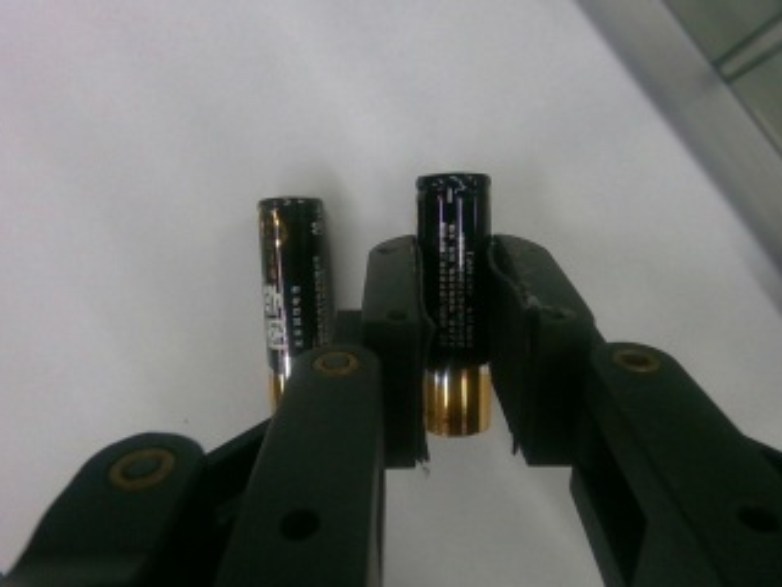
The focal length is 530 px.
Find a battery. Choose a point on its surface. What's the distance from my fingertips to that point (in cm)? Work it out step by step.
Where the fingertips would meet: pixel (456, 324), depth ≈ 11.2 cm
Battery: pixel (292, 216), depth ≈ 11.0 cm
Ahead = object depth − fingertip depth = 11.0 − 11.2 = -0.2 cm
Right of the fingertips ≈ -3.4 cm
Down from the fingertips ≈ -2.2 cm
Total distance = √(ahead² + right² + down²) = √((-0.2)² + (-3.4)² + (-2.2)²) = 4.1 cm
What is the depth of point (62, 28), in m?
0.125
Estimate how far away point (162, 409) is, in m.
0.131
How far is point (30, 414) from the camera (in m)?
0.135
